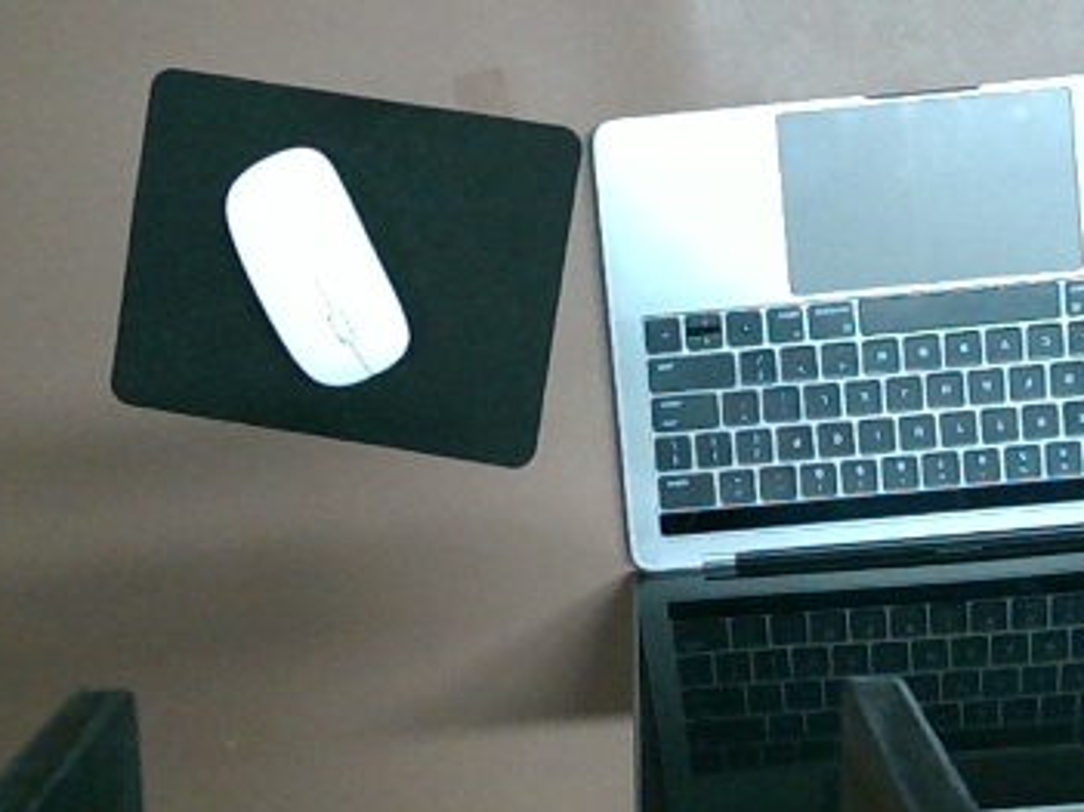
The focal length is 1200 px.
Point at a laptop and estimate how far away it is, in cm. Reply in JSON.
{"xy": [965, 322], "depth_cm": 54.5}
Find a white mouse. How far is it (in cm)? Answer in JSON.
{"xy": [304, 248], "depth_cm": 54.0}
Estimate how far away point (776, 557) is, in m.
0.56
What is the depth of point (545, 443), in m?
0.56
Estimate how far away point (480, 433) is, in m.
0.56
